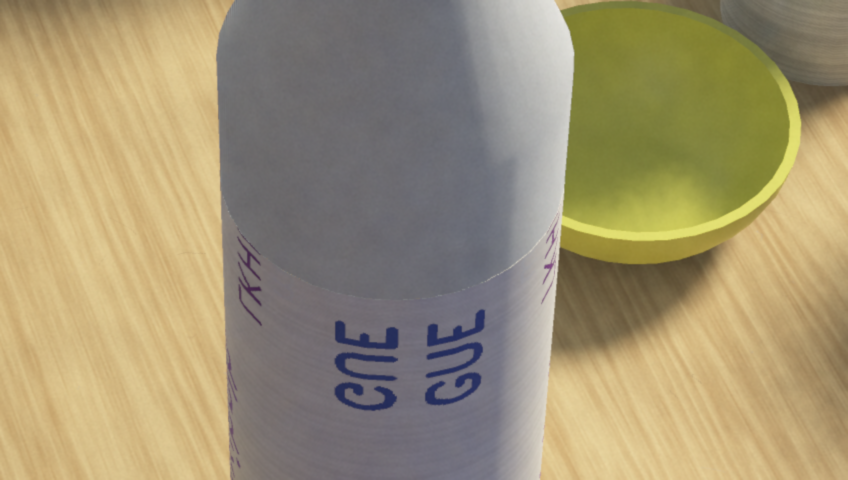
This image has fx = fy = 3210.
Work out how far the bowl seen at 669,133 is from the camera's viewpoint. A rough figure will do. Answer in a sentence. Answer: The bowl seen at 669,133 sits 920 mm from the camera.
How far away does point 815,12 sit from the point where this was shot? A rough figure will do. Answer in a sentence. Answer: In this image, the depth of point 815,12 is roughly 914 mm.
Point 308,245 is how far from the camera? A rough figure will do. Answer in a sentence. Answer: The z-distance from the camera to point 308,245 is 677 mm.
Which one is more in the foreground, point 413,207 or point 598,477? Answer in a sentence. Answer: When point 413,207 and point 598,477 are compared by distance to the camera, the closer is point 413,207.
Give me the depth of point 323,183. A rough figure will do. Answer in a sentence. Answer: Measured from the camera, point 323,183 is 661 mm away.
More than 300 mm between the camera and point 324,298? Write 1 for yes and 0 for no. Answer: 1
